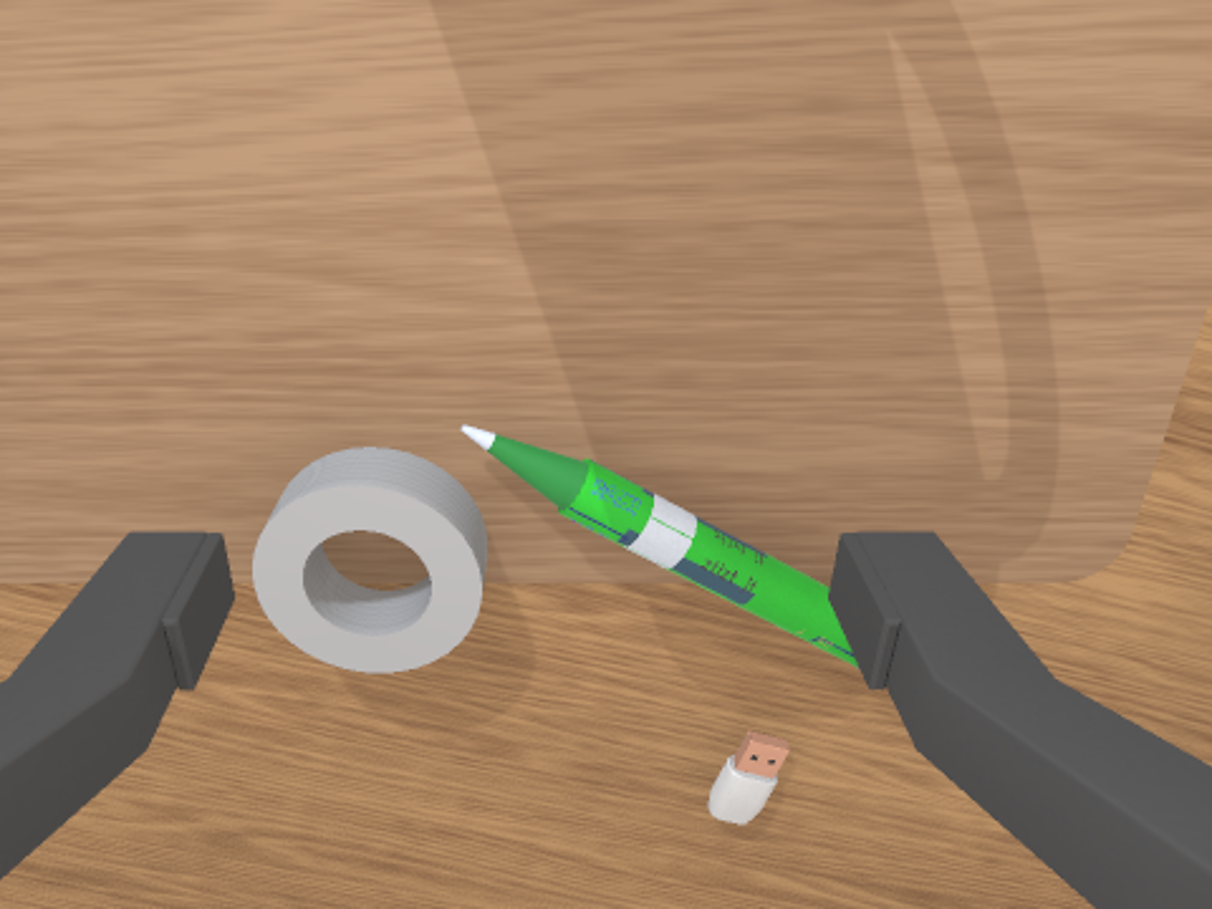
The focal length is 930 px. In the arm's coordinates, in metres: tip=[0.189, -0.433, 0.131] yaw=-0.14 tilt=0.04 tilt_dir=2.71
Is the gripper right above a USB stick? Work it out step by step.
USB stick: pixel (748, 778)
Spot straight below the gripper: (549, 274)
Offset right in the picture ~ 0.060 m
Offset up in the picture ~ -0.148 m
Picture right, in the arm's axes = (cos(yaw), sin(yaw)) = (cos(-0.14), sin(-0.14)) = (0.990, -0.140)
Picture up, in the arm's axes = (-sin(yaw), cos(yaw)) = (0.140, 0.990)
Move = offset right * picture right + offset up * picture up = 0.060 * (0.990, -0.140) + (-0.148) * (0.140, 0.990) = (0.039, -0.155) m
Goal = tip + move = (0.189, -0.433) + (0.039, -0.155) = (0.228, -0.588) m
Distance to move = sqrt(0.039**2 + (-0.155)**2) = 0.160 m
Lined up (within 0.02 m)? 0.160 >= 0.02, so no
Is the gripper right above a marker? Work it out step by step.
Marker: pixel (675, 541)
Spot straight below the gripper: (549, 274)
Offset right in the picture ~ 0.032 m
Offset up in the picture ~ -0.061 m
Picture right, in the arm's axes = (cos(yaw), sin(yaw)) = (cos(-0.14), sin(-0.14)) = (0.990, -0.140)
Picture up, in the arm's axes = (-sin(yaw), cos(yaw)) = (0.140, 0.990)
Move = offset right * picture right + offset up * picture up = 0.032 * (0.990, -0.140) + (-0.061) * (0.140, 0.990) = (0.023, -0.065) m
Goal = tip + move = (0.189, -0.433) + (0.023, -0.065) = (0.212, -0.498) m
Distance to move = sqrt(0.023**2 + (-0.065)**2) = 0.069 m
Lined up (within 0.02 m)? 0.069 >= 0.02, so no
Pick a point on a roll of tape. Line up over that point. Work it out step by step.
Roll of tape: pixel (349, 607)
Spot straight below the gripper: (549, 274)
Offset right in the picture ~ -0.051 m
Offset up in the picture ~ -0.087 m
Picture right, in the arm's axes = (cos(yaw), sin(yaw)) = (cos(-0.14), sin(-0.14)) = (0.990, -0.140)
Picture up, in the arm's axes = (-sin(yaw), cos(yaw)) = (0.140, 0.990)
Move = offset right * picture right + offset up * picture up = -0.051 * (0.990, -0.140) + (-0.087) * (0.140, 0.990) = (-0.063, -0.079) m
Goal = tip + move = (0.189, -0.433) + (-0.063, -0.079) = (0.126, -0.512) m
Distance to move = sqrt((-0.063)**2 + (-0.079)**2) = 0.101 m
Already lined up (within 0.02 m)? 0.101 >= 0.02, so no
